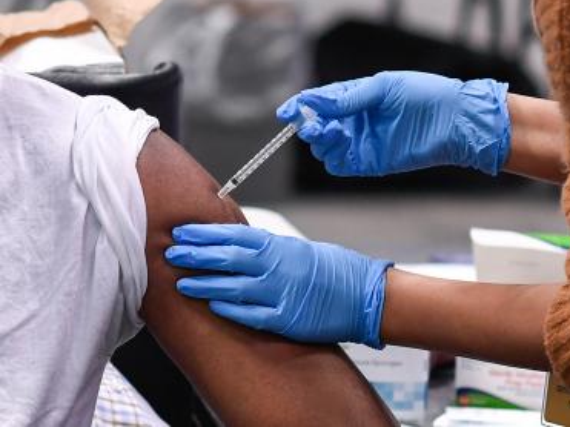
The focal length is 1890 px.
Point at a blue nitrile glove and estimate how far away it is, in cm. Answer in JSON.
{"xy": [406, 125], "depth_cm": 158.4}
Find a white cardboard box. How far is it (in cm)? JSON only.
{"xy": [507, 271], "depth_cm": 171.4}
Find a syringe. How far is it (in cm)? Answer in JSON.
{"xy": [268, 151], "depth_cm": 148.8}
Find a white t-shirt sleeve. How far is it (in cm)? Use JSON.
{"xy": [115, 191], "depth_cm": 133.9}
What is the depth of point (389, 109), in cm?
158.3
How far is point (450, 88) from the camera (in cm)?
158.0
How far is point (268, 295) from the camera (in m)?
1.41
